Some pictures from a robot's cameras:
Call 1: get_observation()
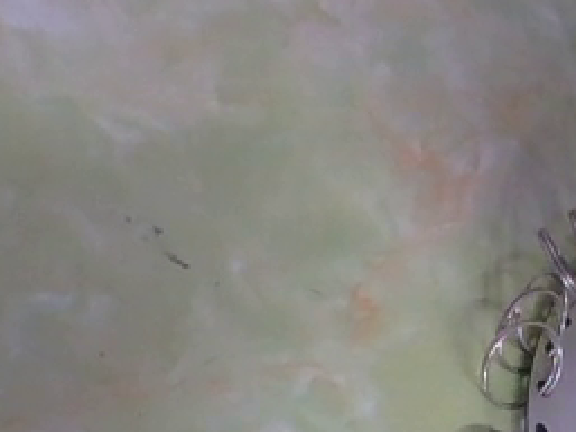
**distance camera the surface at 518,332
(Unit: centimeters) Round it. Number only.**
24

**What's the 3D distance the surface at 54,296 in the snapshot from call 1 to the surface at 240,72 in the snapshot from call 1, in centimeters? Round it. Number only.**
8

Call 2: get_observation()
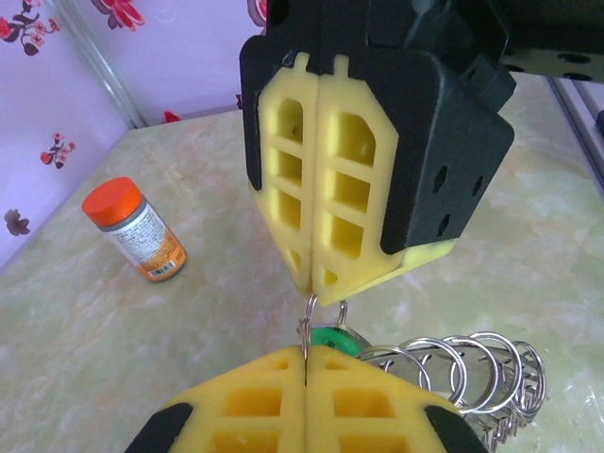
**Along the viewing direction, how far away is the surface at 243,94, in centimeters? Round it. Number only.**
9

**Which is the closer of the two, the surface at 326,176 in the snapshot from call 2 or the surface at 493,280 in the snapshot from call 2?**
surface at 326,176 in the snapshot from call 2

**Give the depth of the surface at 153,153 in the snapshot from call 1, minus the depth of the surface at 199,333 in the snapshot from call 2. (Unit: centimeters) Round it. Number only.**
-14

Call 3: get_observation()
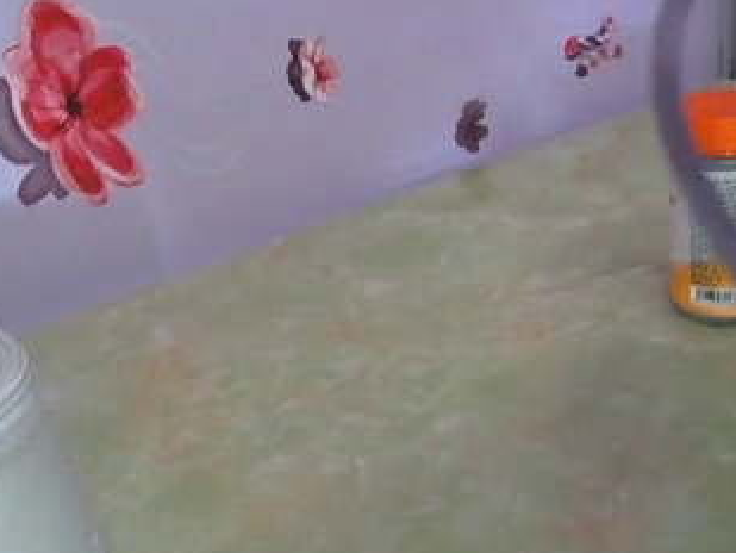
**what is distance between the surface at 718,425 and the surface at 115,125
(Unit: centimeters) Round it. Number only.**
40

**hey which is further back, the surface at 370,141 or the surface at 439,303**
surface at 370,141

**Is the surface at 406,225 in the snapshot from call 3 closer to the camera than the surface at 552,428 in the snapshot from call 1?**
no

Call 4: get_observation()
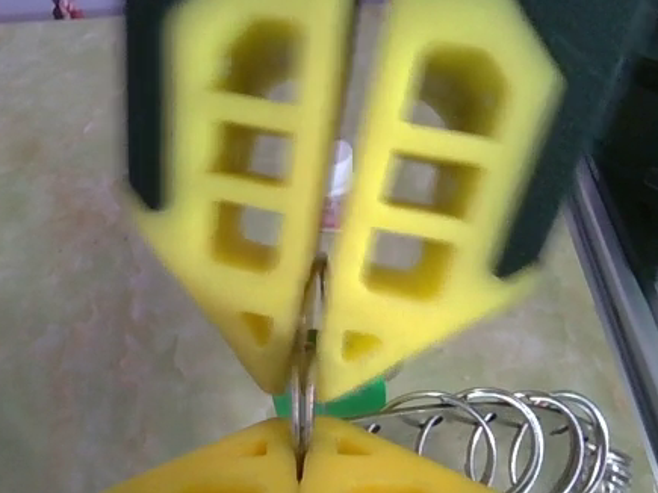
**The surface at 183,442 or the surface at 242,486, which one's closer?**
surface at 242,486

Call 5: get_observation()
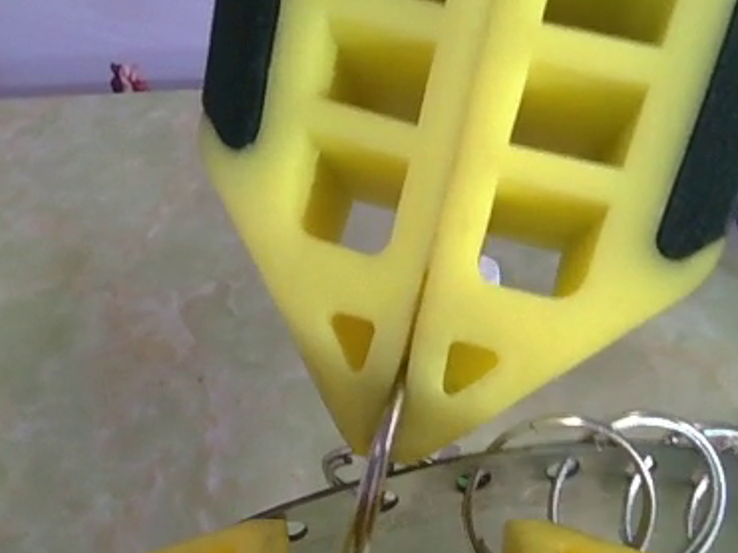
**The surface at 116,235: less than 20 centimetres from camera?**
no

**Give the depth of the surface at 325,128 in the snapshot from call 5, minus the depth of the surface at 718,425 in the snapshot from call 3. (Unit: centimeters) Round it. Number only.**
-31

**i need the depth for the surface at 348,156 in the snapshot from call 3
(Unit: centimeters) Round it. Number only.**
69

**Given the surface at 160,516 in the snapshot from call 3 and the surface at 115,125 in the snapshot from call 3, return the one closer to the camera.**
surface at 160,516 in the snapshot from call 3

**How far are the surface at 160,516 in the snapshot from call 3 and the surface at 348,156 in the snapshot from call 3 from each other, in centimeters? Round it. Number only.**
35

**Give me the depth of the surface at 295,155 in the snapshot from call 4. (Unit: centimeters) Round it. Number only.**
7

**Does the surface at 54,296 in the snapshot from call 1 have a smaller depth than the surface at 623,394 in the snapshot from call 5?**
yes

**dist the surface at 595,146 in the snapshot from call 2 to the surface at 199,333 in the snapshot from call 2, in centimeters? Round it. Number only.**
42

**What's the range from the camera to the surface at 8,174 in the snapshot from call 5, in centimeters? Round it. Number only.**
57

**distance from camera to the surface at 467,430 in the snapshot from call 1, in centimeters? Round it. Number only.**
22

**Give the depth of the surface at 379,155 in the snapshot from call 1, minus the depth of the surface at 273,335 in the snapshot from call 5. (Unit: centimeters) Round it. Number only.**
-16

